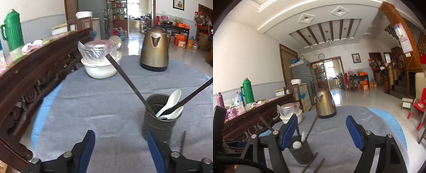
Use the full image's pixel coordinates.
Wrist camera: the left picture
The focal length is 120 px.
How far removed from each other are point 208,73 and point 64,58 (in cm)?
241.7

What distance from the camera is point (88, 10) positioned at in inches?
89.44

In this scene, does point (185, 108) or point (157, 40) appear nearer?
point (185, 108)

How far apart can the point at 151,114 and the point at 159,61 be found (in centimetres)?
38.0

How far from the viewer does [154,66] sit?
1.667ft

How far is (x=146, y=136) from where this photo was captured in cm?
23.6

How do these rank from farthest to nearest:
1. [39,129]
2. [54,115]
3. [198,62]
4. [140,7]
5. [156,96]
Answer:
1. [140,7]
2. [198,62]
3. [54,115]
4. [39,129]
5. [156,96]

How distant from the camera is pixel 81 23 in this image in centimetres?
137.4

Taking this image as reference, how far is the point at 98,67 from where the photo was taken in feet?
1.481

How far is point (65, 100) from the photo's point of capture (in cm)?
40.4

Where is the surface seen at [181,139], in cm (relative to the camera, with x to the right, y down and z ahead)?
(19.3, 13.4, 22.4)

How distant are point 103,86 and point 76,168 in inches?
15.70

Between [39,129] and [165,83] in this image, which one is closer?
[39,129]

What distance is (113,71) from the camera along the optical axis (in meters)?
0.484

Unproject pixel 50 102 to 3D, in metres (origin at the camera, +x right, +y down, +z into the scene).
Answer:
(-0.221, 0.053, 0.407)

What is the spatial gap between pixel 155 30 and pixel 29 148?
67.9 centimetres

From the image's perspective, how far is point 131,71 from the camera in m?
0.536
